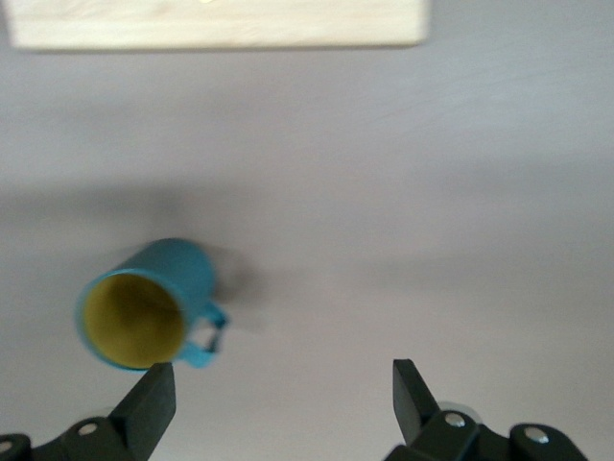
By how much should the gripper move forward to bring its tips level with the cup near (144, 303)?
17.6 cm
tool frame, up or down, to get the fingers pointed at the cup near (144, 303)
down
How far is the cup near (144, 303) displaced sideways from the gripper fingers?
14.0 cm to the left
